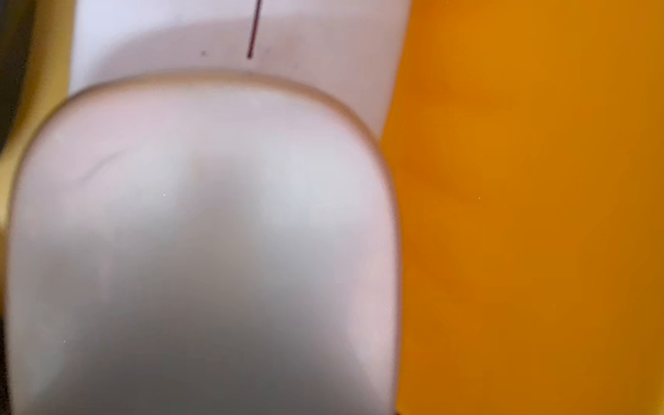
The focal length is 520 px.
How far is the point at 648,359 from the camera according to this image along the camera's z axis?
0.248 ft

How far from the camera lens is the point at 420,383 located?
11.7 cm

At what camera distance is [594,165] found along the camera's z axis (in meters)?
0.080

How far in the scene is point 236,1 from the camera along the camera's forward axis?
0.078 meters

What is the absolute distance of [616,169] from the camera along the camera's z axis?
0.077 metres

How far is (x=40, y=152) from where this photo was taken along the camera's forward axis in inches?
2.67

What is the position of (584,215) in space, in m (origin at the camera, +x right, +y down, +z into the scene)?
(0.033, 0.000, 0.082)

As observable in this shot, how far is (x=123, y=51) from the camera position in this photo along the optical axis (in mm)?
74

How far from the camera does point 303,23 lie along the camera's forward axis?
0.082m

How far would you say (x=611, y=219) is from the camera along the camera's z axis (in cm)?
7.9
